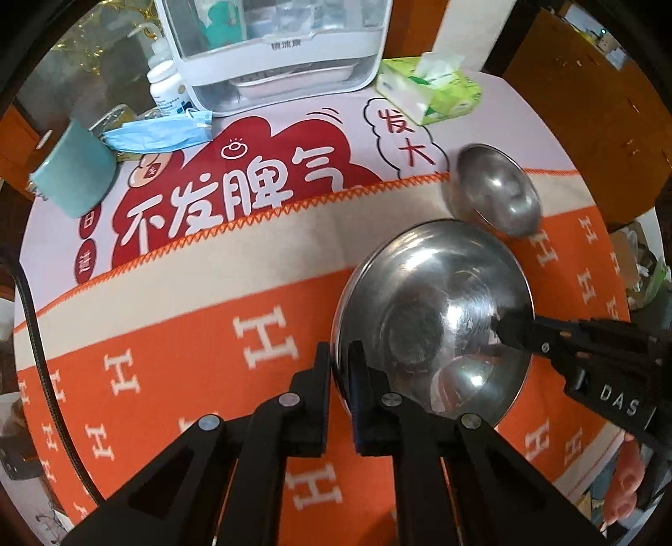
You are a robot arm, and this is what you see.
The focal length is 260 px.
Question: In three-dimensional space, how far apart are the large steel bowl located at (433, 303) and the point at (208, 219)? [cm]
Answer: It's about 22.4 centimeters.

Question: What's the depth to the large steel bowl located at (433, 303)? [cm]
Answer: Somewhere near 14.5 centimeters.

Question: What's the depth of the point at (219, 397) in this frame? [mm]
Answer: The depth is 200 millimeters.

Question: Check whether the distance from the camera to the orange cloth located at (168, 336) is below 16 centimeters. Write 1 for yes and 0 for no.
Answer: 0

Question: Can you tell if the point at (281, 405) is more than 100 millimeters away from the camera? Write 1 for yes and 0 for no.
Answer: 0

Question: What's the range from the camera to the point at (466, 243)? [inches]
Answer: The depth is 5.3 inches.

